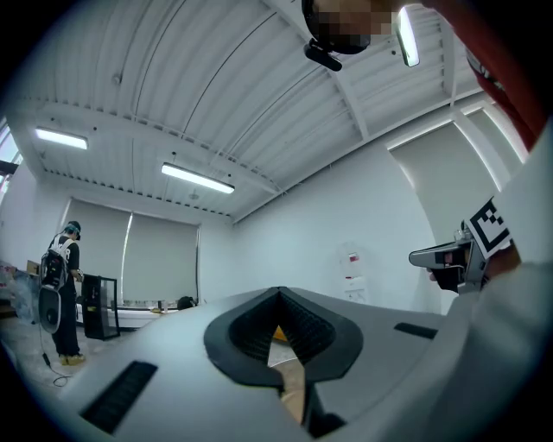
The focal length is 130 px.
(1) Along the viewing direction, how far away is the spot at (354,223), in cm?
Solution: Approximately 177.5 cm.
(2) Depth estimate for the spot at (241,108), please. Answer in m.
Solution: Approximately 1.264 m.
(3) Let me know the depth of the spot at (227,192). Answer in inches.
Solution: Approximately 85.4 in.
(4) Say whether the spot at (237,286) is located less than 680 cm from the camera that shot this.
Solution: Yes.
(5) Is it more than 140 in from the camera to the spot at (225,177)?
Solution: No.
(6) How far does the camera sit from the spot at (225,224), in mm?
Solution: Approximately 3697 mm.
